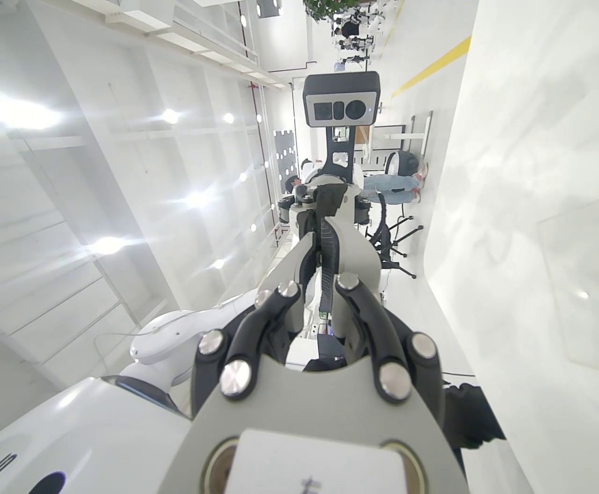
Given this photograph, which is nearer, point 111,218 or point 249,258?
point 111,218

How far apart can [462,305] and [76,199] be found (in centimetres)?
493.1

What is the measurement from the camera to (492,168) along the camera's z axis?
25.8 centimetres

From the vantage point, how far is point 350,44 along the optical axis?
5.532 meters

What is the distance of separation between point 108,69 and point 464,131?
5133 mm

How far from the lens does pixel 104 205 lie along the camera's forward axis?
3.453 metres

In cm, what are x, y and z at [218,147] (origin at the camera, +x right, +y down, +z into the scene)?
(-234.2, -199.0, 492.4)

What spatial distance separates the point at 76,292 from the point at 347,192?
4.994 meters

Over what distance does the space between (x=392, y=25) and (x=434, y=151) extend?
3.981 m

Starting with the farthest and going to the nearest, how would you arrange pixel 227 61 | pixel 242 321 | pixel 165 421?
pixel 227 61 → pixel 165 421 → pixel 242 321

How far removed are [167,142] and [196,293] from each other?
3.062m

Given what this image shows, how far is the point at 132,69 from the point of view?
3516 millimetres

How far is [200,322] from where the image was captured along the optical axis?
0.445 metres

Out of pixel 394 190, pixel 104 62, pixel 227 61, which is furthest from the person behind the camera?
pixel 227 61

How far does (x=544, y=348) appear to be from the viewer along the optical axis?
0.177m

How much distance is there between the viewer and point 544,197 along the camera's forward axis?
186 mm

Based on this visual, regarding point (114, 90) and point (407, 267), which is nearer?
point (407, 267)

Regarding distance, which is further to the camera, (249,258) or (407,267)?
(249,258)

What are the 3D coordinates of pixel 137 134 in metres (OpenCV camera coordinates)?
(-3.023, -1.627, 3.498)

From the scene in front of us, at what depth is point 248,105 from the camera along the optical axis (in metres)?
5.992

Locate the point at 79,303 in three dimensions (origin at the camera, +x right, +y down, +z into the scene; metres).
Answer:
(-3.759, 1.146, 3.290)

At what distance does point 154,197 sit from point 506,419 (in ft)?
15.712

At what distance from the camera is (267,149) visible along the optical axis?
6.562 m
